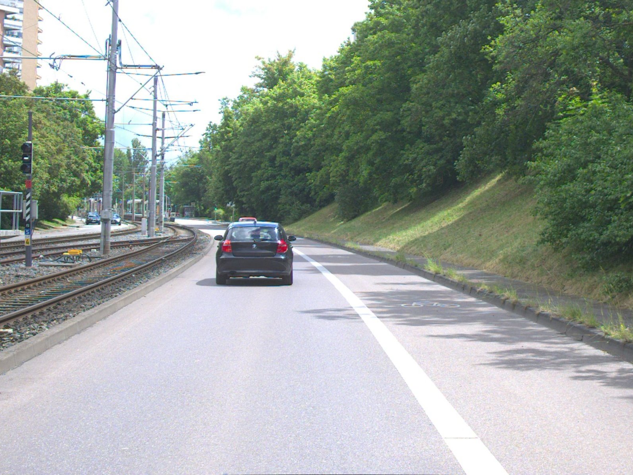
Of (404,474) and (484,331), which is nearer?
(404,474)

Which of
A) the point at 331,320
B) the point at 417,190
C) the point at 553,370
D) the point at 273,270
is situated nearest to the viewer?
the point at 553,370

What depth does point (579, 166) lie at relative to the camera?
25.2 m

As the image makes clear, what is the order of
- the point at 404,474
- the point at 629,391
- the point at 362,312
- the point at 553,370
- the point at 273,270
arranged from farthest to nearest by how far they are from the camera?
the point at 273,270 > the point at 362,312 > the point at 553,370 > the point at 629,391 > the point at 404,474

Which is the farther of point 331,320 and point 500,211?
point 500,211

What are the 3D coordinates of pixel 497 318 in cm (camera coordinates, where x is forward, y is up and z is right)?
(2072, -123, 277)

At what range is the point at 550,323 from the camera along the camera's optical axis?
1955 centimetres

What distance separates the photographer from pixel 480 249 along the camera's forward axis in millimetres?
40171

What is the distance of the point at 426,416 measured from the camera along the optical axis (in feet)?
34.4

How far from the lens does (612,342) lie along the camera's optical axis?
1554 centimetres

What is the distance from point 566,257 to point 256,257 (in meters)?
6.69

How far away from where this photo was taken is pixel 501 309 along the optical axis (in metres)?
22.5

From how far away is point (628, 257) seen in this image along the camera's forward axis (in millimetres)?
25026

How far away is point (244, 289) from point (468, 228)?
23.0 m

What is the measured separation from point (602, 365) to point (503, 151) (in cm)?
3800

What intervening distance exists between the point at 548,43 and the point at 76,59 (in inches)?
1087

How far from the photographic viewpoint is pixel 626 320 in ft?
60.4

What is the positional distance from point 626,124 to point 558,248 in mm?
6714

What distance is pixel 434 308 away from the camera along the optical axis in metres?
22.9

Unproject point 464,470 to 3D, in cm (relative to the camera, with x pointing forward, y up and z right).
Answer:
(825, -141, 90)

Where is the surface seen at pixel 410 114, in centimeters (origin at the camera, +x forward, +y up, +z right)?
(7851, 708, 545)

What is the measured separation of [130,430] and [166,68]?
43497 mm

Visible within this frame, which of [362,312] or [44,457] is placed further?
[362,312]
